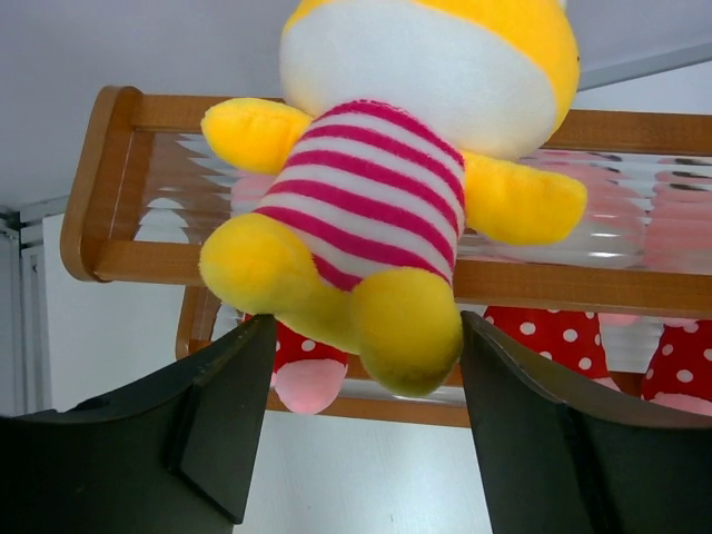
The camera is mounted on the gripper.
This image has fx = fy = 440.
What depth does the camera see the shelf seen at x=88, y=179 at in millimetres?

212 millimetres

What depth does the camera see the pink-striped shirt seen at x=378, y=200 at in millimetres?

139 millimetres

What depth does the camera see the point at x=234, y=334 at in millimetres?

119 millimetres

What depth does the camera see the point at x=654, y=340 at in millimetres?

290 millimetres

